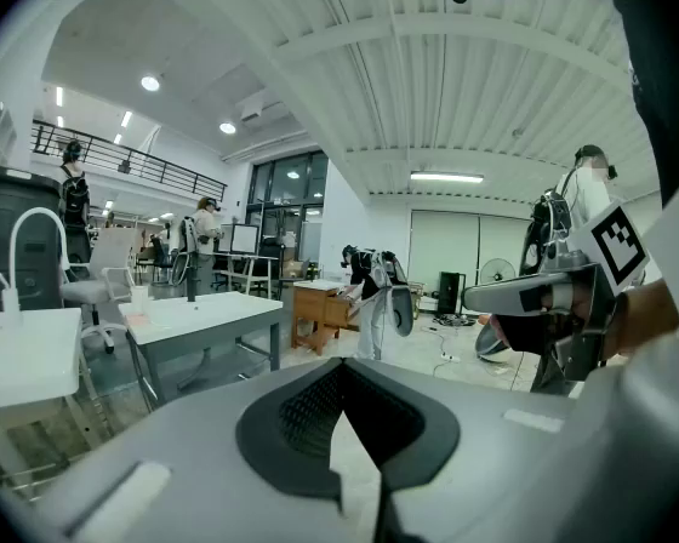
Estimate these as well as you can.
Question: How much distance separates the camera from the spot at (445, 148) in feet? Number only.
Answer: 7.3

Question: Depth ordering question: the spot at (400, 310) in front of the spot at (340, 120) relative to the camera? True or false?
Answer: True

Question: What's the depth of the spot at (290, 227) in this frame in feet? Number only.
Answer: 19.2

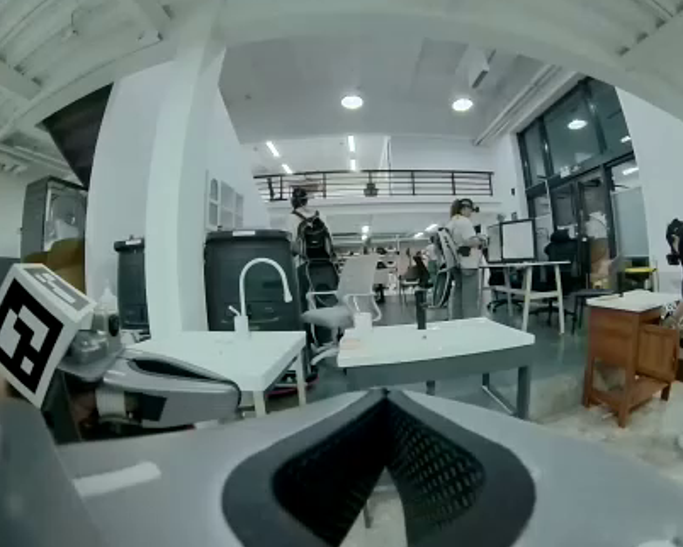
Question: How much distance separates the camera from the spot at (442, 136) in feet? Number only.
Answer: 19.6

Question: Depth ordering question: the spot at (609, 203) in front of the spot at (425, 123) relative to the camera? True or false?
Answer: True

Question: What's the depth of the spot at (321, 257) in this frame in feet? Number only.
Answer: 8.0

